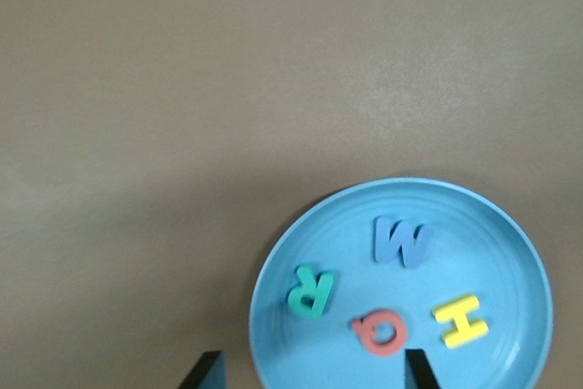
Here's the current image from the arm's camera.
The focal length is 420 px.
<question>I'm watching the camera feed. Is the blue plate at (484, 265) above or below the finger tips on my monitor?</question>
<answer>above</answer>
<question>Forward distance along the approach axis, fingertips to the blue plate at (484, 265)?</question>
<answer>approximately 117 mm</answer>
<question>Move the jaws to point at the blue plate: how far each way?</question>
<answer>109 mm to the right, then 11 mm up</answer>
